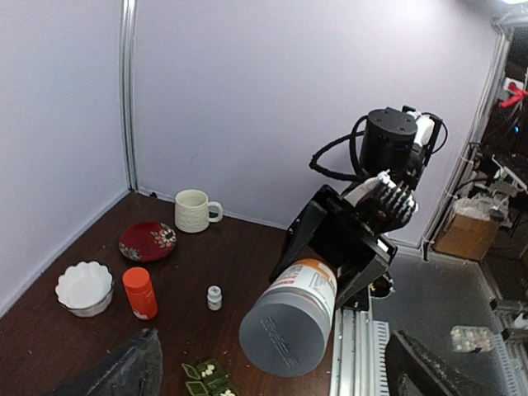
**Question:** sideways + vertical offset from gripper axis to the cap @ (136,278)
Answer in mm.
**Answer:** left 249, down 218

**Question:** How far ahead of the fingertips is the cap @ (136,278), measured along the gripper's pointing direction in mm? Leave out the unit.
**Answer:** 293

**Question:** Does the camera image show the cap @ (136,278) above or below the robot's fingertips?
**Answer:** above

